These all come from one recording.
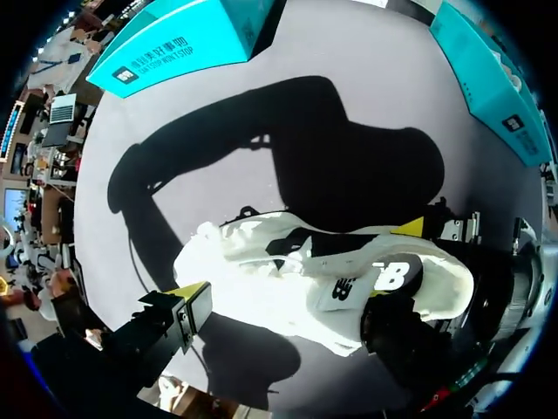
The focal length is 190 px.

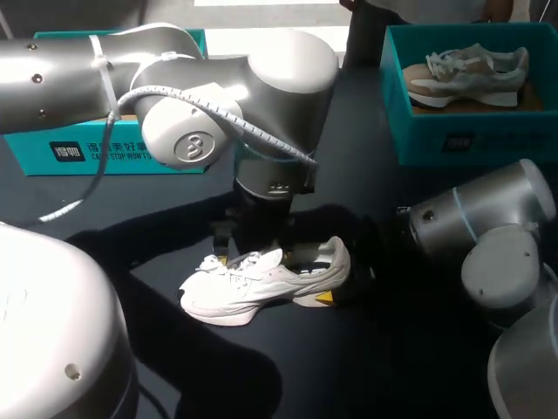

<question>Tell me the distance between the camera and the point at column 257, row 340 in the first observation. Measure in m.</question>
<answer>0.215 m</answer>
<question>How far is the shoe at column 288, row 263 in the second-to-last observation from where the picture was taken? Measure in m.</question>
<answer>0.138 m</answer>
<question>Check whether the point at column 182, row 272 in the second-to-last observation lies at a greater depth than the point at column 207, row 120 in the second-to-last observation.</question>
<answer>Nope</answer>
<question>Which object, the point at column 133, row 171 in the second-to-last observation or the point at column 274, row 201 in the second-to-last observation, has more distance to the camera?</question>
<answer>The point at column 133, row 171 in the second-to-last observation</answer>
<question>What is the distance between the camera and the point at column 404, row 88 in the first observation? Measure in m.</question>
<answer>0.178 m</answer>
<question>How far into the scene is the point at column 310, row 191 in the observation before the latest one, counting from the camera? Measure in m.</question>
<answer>0.205 m</answer>
